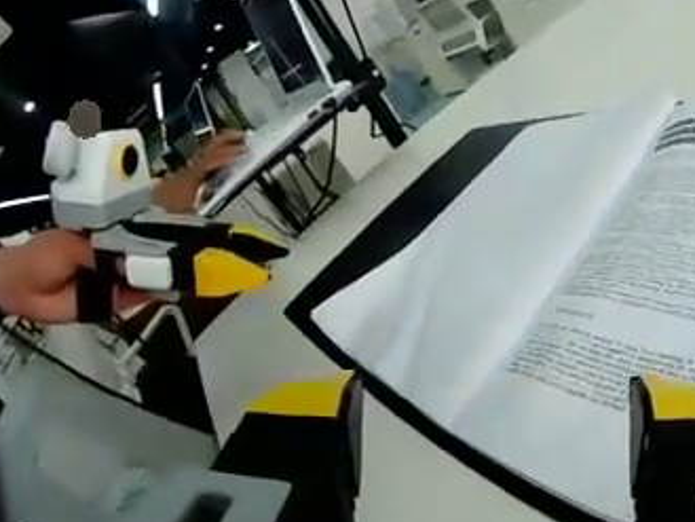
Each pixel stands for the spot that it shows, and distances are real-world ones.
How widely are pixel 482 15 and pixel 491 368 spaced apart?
333.4 centimetres

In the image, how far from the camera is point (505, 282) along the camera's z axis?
0.258 metres

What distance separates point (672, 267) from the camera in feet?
0.567

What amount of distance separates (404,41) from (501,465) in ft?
13.032

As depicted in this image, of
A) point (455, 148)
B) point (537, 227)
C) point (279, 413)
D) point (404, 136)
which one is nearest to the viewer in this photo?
point (279, 413)

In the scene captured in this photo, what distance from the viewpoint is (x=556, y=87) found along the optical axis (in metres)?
0.470

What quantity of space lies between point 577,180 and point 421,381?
18.2cm

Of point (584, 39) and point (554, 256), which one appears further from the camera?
point (584, 39)

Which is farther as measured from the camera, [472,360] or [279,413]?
[472,360]

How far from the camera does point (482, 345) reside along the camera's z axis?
9.11 inches

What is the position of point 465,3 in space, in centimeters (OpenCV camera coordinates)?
(78.8, -190.7, 283.5)

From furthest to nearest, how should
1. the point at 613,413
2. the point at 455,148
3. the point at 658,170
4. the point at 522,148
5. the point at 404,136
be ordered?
the point at 404,136 > the point at 455,148 > the point at 522,148 > the point at 658,170 > the point at 613,413

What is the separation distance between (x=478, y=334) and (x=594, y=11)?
774 mm

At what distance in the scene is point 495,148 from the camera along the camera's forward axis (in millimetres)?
438

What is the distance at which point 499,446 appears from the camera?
17.6 centimetres

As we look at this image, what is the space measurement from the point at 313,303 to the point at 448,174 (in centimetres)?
19.7

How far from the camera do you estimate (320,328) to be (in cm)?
38.7

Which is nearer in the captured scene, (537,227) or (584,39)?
(537,227)

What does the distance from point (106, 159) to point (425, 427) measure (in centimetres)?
26.2

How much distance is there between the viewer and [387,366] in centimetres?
27.5

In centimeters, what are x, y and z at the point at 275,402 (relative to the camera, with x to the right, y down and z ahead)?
(-1.8, 3.2, 9.8)

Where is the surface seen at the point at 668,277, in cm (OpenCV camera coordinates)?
(14.8, 1.3, 17.1)

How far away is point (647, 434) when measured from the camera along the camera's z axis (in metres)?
0.076
